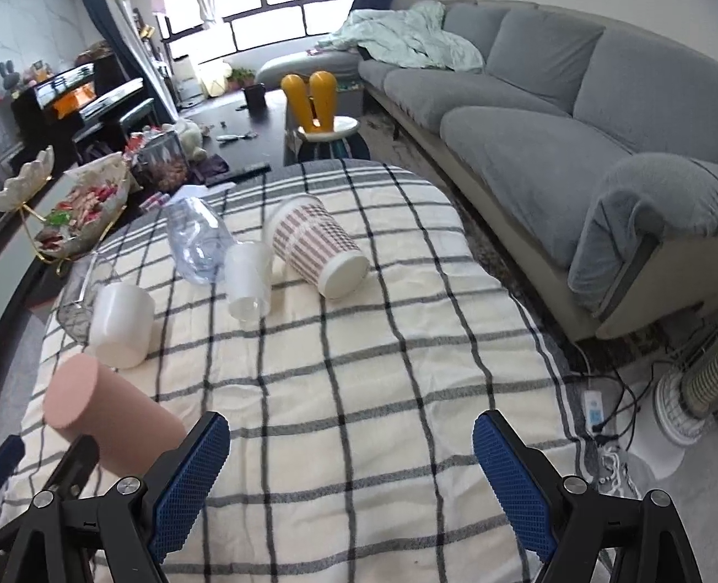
Looking at the spot at pixel (111,96) and the spot at pixel (244,250), the one further back is the spot at pixel (111,96).
Comparing how far the spot at pixel (361,120) and the spot at pixel (208,511) are from the camera, the nearer is the spot at pixel (208,511).
Depth-wise, of the spot at pixel (261,209) and the spot at pixel (517,257), the nearer is the spot at pixel (261,209).
The photo places the spot at pixel (360,494) at a depth of 0.195 metres.
